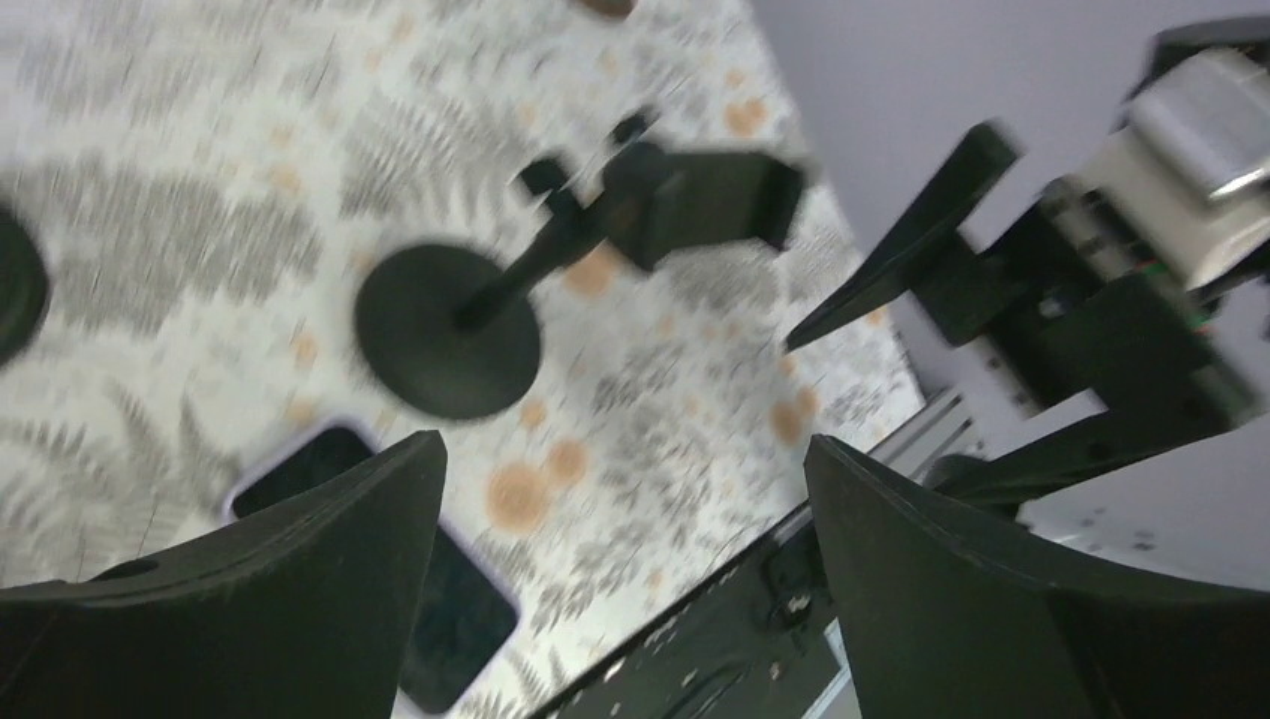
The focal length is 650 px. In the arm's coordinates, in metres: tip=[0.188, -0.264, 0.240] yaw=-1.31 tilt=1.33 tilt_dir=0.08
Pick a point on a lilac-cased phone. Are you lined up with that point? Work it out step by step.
Lilac-cased phone: at (346, 423)
Spot straight below the gripper: (355, 545)
Error right in the image ≈ -0.015 m
Error up in the image ≈ 0.060 m
Image right, in the arm's axes = (cos(yaw), sin(yaw)) = (cos(-1.31), sin(-1.31)) = (0.258, -0.966)
Image up, in the arm's axes = (-sin(yaw), cos(yaw)) = (0.966, 0.258)
Move = error right × image right + error up × image up = -0.015 × (0.258, -0.966) + 0.060 × (0.966, 0.258) = (0.054, 0.030) m
New position = tip + move = (0.188, -0.264) + (0.054, 0.030) = (0.242, -0.234) m
Length of the move = √(0.054² + 0.030²) = 0.062 m
Lined up (within 0.02 m)? 0.062 ≥ 0.02, so no
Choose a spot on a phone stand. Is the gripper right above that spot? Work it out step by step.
Phone stand: at (442, 313)
Spot straight below the gripper: (355, 545)
Error right in the image ≈ 0.022 m
Error up in the image ≈ 0.128 m
Image right, in the arm's axes = (cos(yaw), sin(yaw)) = (cos(-1.31), sin(-1.31)) = (0.258, -0.966)
Image up, in the arm's axes = (-sin(yaw), cos(yaw)) = (0.966, 0.258)
Move = error right × image right + error up × image up = 0.022 × (0.258, -0.966) + 0.128 × (0.966, 0.258) = (0.129, 0.012) m
New position = tip + move = (0.188, -0.264) + (0.129, 0.012) = (0.317, -0.252) m
Length of the move = √(0.129² + 0.012²) = 0.130 m
Lined up (within 0.02 m)? 0.130 ≥ 0.02, so no
